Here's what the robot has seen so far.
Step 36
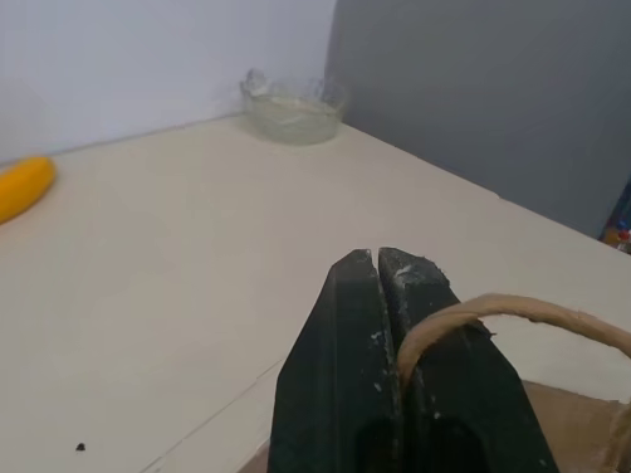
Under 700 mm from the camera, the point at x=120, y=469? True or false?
true
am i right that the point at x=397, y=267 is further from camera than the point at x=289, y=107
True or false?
false
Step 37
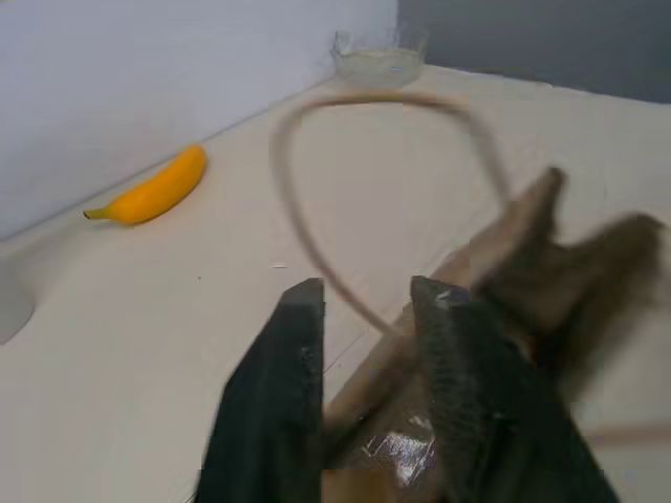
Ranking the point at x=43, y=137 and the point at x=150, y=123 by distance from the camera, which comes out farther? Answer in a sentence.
The point at x=150, y=123 is more distant.
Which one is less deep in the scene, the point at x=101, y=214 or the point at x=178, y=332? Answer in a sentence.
That's the point at x=178, y=332.
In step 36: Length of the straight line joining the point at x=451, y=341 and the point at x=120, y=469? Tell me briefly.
Roughly 279 mm in a straight line.
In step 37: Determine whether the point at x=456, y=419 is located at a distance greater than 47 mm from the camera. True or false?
true
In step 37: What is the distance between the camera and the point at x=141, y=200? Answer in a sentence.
I'd estimate 443 mm.
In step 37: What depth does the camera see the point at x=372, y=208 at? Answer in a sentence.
The point at x=372, y=208 sits about 419 mm away.
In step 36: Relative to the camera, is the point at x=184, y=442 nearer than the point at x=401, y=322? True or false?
false
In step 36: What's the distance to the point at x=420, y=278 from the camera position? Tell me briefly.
Roughly 76 mm from the viewpoint.
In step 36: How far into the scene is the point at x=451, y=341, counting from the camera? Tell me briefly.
Depth: 65 mm.
